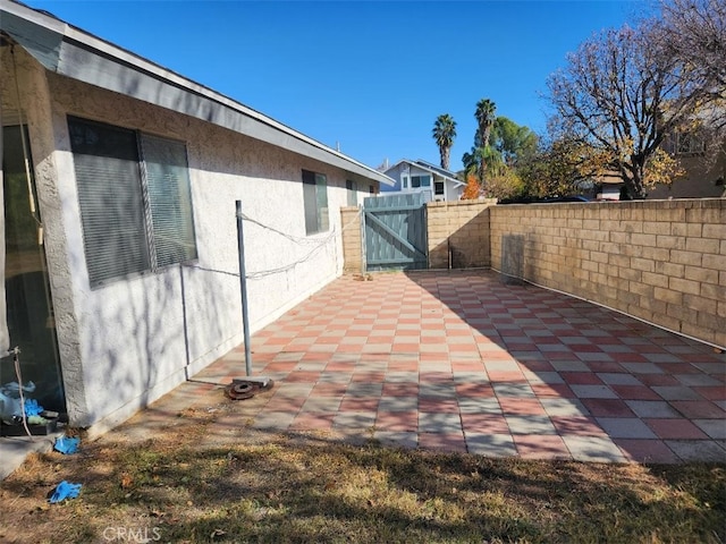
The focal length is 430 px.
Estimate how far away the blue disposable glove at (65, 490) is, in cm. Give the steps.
Edges: (49, 495), (82, 486)
True size ≈ 19.9 cm
Size in the image = √((82 - 49)² + (495 - 486)²) = 34 px
Depth = focal length × true size / size in the image = 430 × 19.9 / 34 = 251.7 cm
